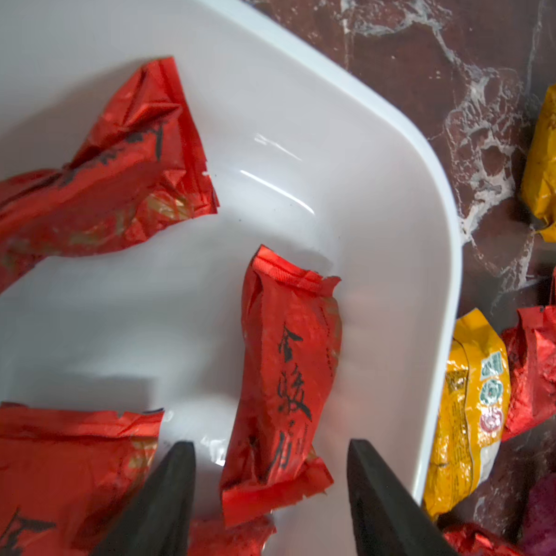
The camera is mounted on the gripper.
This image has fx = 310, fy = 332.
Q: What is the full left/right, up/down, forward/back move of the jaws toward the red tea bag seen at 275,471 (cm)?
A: Right 0.2 centimetres, down 1.6 centimetres, forward 0.5 centimetres.
